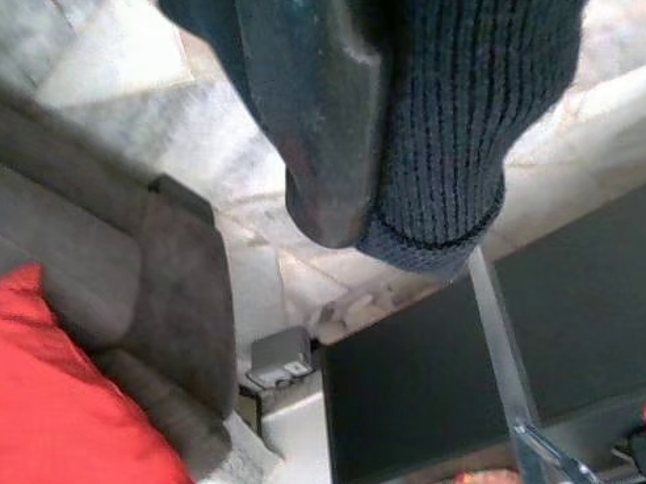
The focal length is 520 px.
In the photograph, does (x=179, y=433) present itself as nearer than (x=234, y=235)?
Yes

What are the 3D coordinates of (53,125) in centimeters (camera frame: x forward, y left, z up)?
(91.6, 44.3, 19.1)

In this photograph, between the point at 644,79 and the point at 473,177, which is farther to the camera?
the point at 644,79

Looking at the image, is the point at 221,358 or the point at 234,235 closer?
the point at 221,358

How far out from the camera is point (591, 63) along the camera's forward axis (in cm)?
91.0

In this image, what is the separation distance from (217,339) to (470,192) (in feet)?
2.79

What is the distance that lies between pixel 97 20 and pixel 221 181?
13.28 inches

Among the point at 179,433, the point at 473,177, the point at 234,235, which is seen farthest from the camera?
the point at 234,235

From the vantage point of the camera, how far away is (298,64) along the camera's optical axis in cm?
6.8

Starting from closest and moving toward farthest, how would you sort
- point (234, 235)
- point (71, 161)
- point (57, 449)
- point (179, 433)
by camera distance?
1. point (57, 449)
2. point (179, 433)
3. point (71, 161)
4. point (234, 235)

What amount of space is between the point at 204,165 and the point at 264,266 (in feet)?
1.06

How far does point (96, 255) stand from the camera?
743 mm

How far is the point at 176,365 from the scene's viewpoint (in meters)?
0.79

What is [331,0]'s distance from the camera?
0.205 ft

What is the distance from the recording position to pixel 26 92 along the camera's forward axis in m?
0.87

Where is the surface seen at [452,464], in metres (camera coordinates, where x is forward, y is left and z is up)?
(0.868, -0.222, -0.382)

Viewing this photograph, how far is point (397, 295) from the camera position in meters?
1.37

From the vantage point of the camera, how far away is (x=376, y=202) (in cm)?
7.8

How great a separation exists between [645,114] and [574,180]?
0.611 ft

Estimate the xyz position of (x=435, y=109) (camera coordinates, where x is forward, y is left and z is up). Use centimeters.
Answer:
(6.5, -1.4, 1.6)

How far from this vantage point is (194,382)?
80.4 cm

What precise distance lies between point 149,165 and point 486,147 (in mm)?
991
